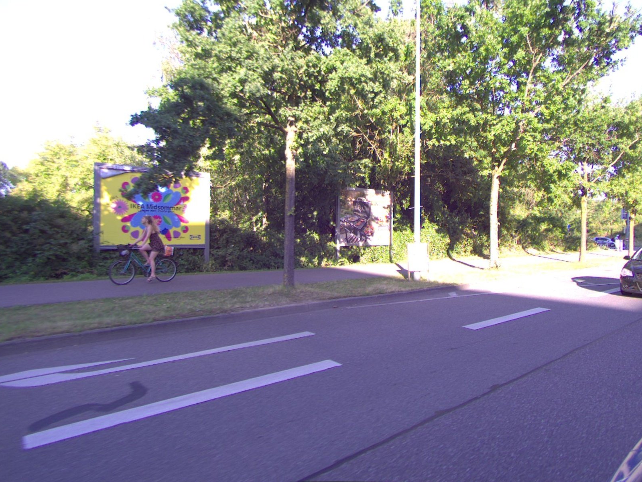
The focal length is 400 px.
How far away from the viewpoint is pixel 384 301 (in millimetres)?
9083

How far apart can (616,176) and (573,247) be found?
1201 cm

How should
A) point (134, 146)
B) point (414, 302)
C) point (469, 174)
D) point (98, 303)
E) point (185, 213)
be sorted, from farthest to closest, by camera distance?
point (469, 174) > point (185, 213) > point (414, 302) > point (98, 303) > point (134, 146)

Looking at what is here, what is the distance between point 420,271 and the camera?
12.8 meters

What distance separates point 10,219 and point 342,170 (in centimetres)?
1161

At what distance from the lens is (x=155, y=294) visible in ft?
29.7

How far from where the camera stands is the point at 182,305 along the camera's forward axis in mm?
7747

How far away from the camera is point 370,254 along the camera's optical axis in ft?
68.1

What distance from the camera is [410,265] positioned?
1286cm

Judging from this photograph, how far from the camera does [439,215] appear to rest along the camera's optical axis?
2322cm

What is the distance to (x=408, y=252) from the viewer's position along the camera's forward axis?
12804 mm

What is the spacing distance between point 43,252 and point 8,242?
4.25 feet

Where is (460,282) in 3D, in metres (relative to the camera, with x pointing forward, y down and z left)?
(11.85, 1.20, -4.22)

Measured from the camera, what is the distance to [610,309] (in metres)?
8.04

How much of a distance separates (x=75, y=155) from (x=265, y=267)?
1162cm

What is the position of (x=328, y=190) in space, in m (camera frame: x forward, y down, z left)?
(18.14, -2.22, -0.38)

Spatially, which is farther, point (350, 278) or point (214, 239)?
point (214, 239)

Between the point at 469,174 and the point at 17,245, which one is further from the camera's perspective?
the point at 469,174

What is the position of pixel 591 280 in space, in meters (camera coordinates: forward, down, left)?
(13.42, 1.30, -9.37)

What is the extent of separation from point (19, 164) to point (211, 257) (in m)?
12.8

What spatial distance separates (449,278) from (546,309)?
458 cm

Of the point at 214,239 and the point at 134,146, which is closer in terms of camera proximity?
the point at 134,146

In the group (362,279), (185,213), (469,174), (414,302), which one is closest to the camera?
(414,302)
